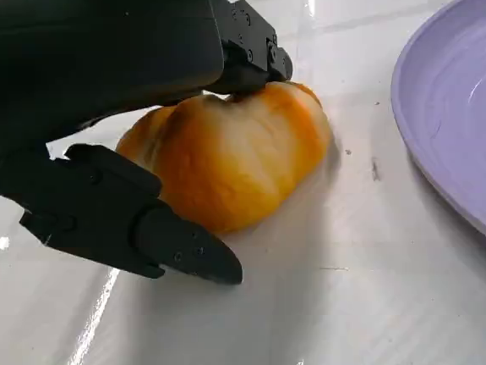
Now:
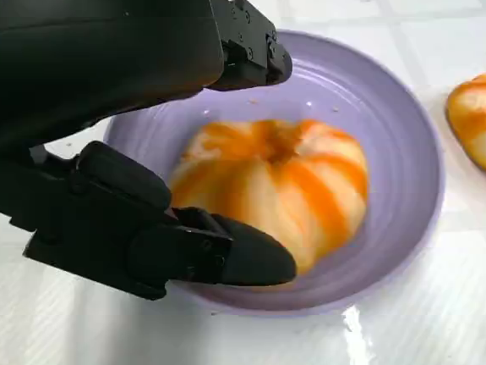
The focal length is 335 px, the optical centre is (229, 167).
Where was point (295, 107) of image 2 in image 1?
out of view
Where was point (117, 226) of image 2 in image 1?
on the gripper
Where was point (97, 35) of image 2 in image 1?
on the gripper
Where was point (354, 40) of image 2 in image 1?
out of view
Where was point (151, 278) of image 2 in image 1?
on the gripper
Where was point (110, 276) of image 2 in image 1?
on the gripper
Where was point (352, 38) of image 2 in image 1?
out of view
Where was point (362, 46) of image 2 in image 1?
out of view
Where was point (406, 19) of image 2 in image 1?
out of view
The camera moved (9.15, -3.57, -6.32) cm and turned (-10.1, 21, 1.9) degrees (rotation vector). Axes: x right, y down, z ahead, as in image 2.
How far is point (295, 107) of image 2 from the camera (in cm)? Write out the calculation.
Same point in image 1: out of view, so can't triangulate
Depth ≈ 23.7 cm
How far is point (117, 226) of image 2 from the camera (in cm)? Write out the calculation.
Same point in image 1: it moves with the camera, so can't triangulate
Depth ≈ 8.5 cm
